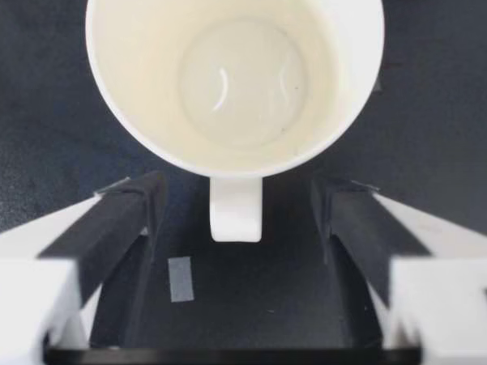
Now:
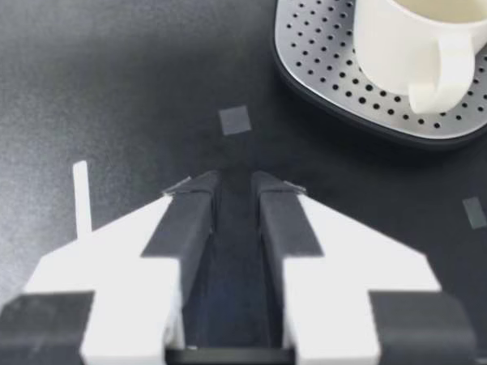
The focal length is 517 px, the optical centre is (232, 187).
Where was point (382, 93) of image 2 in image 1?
out of view
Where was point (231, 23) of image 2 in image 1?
out of view
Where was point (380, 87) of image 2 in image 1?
out of view
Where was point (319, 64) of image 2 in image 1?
out of view
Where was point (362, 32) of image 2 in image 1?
out of view
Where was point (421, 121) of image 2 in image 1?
out of view
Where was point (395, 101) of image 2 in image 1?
out of view
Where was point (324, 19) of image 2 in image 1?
out of view
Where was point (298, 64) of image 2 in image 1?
out of view
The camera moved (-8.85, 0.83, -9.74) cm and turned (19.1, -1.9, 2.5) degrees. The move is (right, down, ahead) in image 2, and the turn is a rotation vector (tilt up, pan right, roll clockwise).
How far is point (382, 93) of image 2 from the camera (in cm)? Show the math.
Same point in image 1: out of view, so can't triangulate
Estimated depth ≈ 31.6 cm
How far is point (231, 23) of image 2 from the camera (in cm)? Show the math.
Same point in image 1: out of view, so can't triangulate
Estimated depth ≈ 37.5 cm
